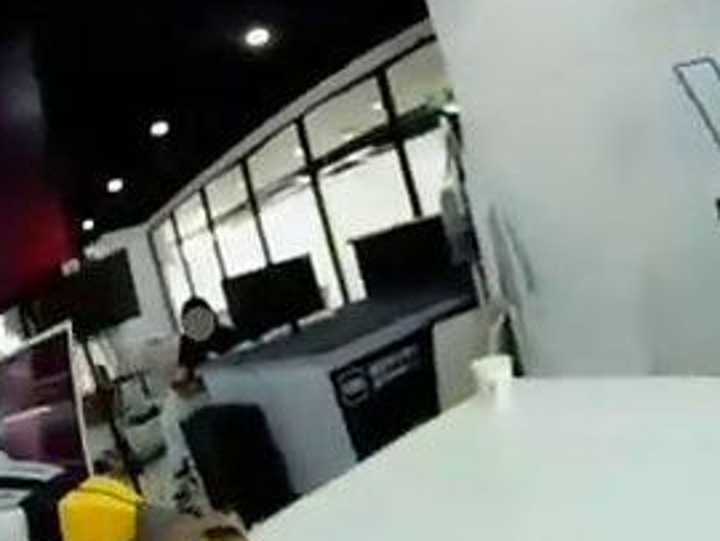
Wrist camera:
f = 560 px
Pixel 649,227 is at a depth of 234.9 cm.
Pixel 652,235 is at a depth of 234.5 cm.
Pixel 526,419 is at a depth of 90.4 cm.
Pixel 49,539 is at a depth of 21.5 cm.
Pixel 473,449 is at a depth of 84.3 cm.
Pixel 316,507 is at a depth of 78.2 cm.
From where the picture was taken, pixel 668,190 is about 225.8 cm away.
In the real scene, pixel 526,419 and pixel 668,190 are separated by 184.9 cm, point to point.
